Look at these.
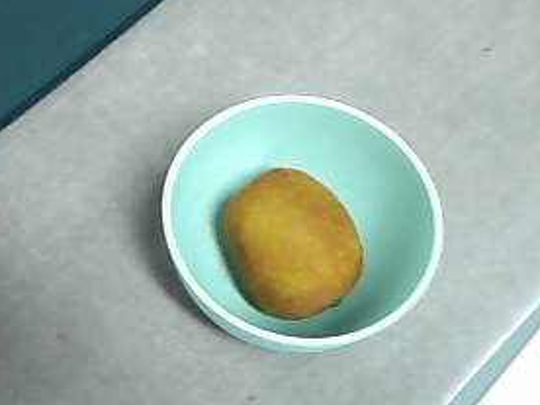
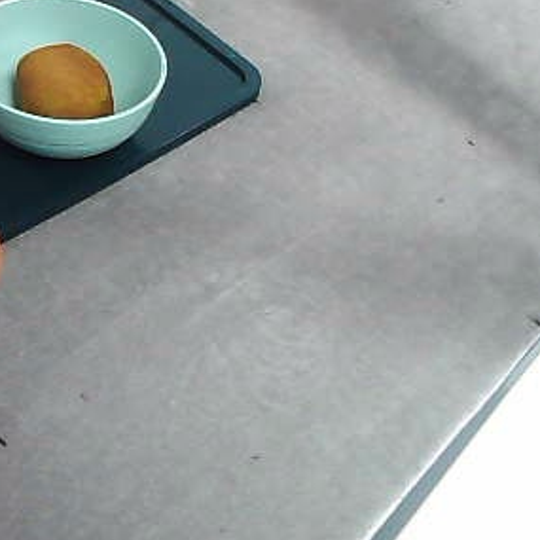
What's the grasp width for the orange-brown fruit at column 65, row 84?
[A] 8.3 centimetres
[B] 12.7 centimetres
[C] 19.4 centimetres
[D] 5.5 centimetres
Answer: D
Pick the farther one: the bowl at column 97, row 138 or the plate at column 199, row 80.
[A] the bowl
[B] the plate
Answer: B
